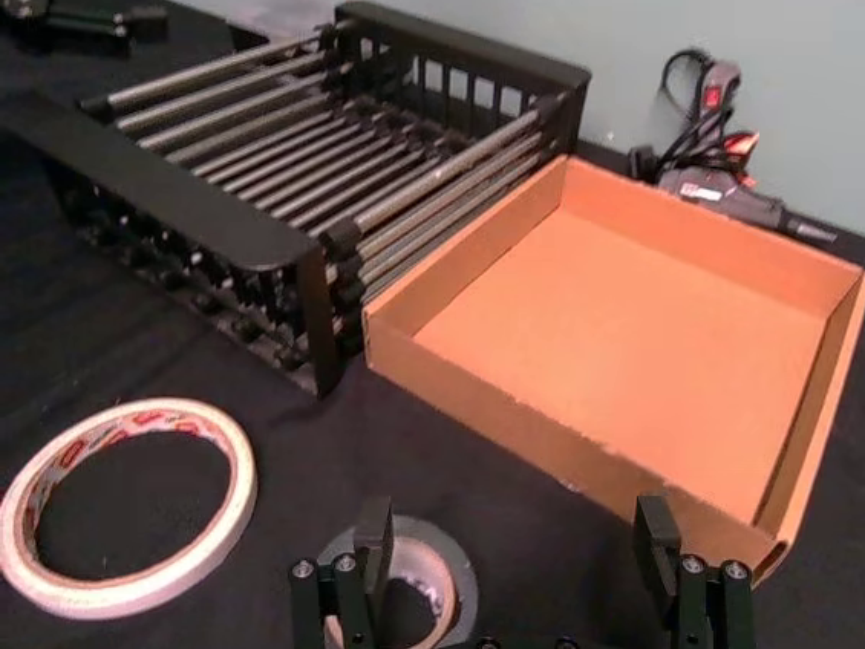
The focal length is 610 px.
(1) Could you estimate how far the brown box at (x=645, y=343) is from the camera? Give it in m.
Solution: 0.336
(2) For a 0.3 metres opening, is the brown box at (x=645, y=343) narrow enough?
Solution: Yes
